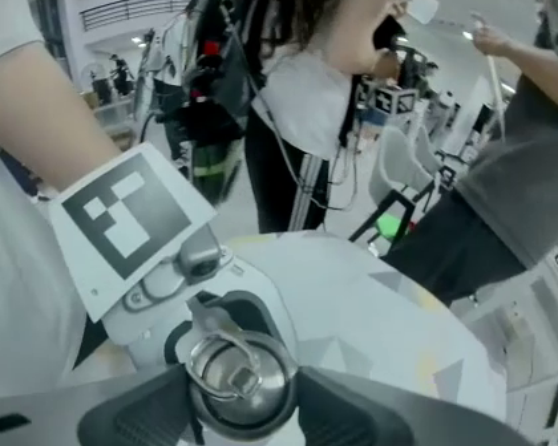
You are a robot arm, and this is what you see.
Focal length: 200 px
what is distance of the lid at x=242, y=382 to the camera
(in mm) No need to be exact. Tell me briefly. Close to 74 millimetres.
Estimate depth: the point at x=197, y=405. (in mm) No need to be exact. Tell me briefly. Its depth is about 72 millimetres.
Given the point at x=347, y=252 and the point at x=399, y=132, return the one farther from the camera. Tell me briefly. The point at x=399, y=132 is the farther one.
